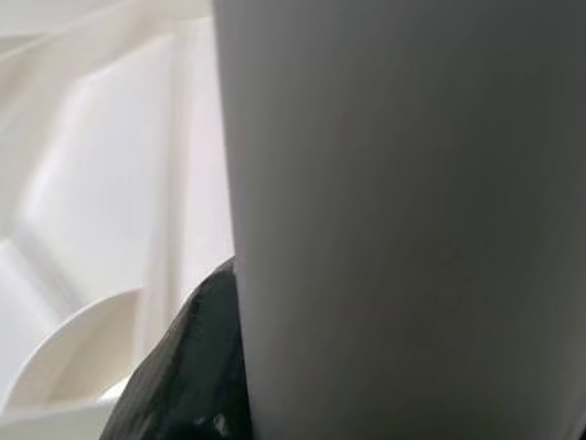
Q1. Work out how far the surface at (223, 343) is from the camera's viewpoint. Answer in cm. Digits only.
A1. 6

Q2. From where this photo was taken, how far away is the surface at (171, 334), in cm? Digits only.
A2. 7

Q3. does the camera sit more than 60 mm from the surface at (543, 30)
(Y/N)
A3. N

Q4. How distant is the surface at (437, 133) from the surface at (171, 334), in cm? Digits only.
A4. 4

